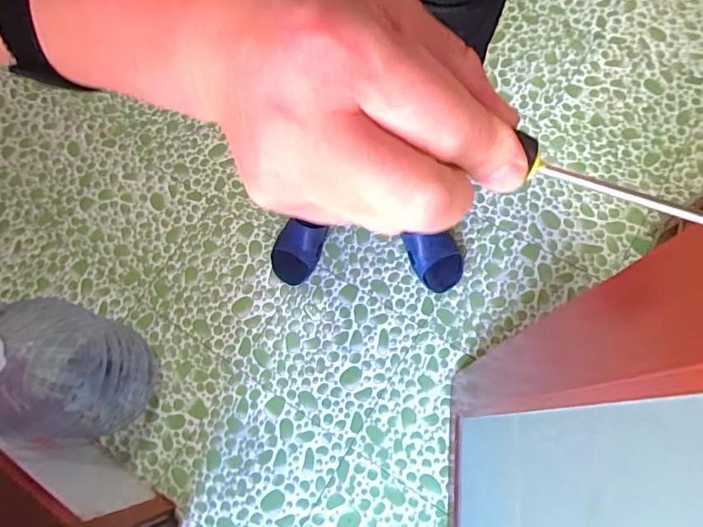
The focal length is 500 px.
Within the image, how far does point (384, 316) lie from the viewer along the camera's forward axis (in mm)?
1106

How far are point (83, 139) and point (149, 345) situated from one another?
0.551m

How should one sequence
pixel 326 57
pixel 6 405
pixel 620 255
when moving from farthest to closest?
pixel 620 255, pixel 6 405, pixel 326 57

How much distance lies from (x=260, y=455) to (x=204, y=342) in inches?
10.58

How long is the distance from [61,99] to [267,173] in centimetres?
125.9

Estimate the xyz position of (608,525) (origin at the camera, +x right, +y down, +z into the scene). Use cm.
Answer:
(18.0, 18.5, 36.2)

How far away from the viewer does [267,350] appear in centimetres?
107.6

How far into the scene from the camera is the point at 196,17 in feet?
0.643

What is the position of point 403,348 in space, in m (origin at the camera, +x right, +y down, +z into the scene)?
(0.111, 0.182, 1.079)

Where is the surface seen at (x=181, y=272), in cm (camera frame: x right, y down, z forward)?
(-39.1, 2.2, 113.1)

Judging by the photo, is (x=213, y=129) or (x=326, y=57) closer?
(x=326, y=57)

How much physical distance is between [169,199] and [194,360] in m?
0.399

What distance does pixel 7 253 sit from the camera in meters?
1.084

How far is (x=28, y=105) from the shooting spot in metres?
1.175

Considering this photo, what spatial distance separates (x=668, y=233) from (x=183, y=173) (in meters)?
1.057

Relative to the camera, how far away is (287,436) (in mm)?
1015

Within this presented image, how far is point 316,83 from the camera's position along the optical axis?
15.4cm

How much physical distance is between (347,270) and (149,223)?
1.584 feet

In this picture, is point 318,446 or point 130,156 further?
point 130,156

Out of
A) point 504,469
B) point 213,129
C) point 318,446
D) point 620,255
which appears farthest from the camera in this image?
point 213,129

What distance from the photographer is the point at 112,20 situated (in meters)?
0.209

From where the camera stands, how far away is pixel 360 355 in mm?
1077

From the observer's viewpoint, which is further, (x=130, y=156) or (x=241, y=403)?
(x=130, y=156)
